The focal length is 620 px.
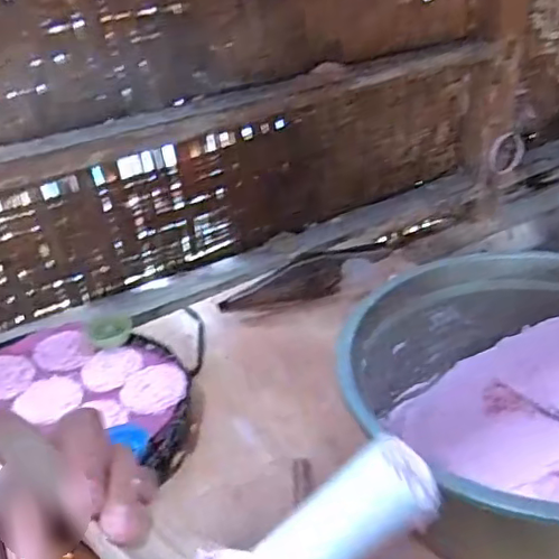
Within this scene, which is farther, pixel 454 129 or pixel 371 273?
pixel 454 129

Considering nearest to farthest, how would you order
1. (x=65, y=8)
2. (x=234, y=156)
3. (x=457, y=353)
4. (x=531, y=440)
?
(x=531, y=440), (x=457, y=353), (x=65, y=8), (x=234, y=156)

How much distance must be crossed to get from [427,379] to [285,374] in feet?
0.64

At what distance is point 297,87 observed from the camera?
1.11 m

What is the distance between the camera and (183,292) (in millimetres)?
1077

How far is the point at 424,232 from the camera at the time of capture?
4.842 ft

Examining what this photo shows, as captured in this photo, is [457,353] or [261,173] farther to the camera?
[261,173]

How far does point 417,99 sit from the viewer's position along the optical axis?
1.24m

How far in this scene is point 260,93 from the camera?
1.07 metres

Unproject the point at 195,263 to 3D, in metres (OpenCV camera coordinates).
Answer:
(-0.150, -0.024, 1.160)

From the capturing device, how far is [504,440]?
21.73 inches

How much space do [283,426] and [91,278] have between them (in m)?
0.46

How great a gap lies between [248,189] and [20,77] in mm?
397

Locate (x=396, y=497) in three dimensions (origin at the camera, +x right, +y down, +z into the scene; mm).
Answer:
(43, 81, 221)

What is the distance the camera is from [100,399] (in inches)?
30.21

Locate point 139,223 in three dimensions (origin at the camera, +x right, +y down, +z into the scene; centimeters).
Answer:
(-22.8, -8.8, 106.5)

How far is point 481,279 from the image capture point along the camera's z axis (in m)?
0.77

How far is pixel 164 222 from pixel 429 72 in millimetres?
585

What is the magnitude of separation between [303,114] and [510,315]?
540 millimetres

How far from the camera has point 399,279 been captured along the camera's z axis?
738 millimetres

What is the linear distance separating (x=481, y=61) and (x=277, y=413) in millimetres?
832

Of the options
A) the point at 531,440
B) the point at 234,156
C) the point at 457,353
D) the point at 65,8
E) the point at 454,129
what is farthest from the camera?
the point at 454,129
